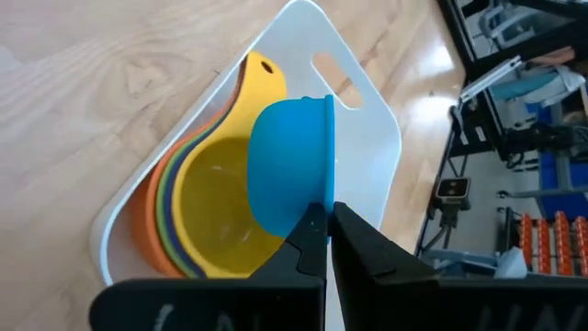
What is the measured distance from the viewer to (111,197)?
0.165 meters

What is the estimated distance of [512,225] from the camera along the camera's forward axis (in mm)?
3207

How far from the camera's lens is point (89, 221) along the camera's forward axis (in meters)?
0.156

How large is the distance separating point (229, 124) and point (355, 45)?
279 millimetres

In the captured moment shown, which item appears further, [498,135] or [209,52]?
[498,135]

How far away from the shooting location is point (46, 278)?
0.141 m

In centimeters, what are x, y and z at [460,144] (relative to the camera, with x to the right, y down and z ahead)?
(45.6, -6.5, 82.3)

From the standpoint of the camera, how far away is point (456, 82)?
2.124ft

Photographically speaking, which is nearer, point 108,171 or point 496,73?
point 108,171

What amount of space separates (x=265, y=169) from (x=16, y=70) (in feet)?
0.460

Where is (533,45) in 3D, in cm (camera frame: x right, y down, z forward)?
(49.4, -25.6, 61.4)

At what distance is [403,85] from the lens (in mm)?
455

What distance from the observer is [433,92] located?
539 millimetres

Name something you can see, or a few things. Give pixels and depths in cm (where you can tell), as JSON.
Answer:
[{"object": "yellow cup", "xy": [216, 207]}, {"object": "basket", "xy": [373, 157], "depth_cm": 24.0}]

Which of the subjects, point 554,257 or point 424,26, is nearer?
point 424,26

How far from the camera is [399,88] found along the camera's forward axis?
1.453 feet

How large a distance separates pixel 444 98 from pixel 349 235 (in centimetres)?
58.6

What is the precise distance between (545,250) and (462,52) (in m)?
3.151
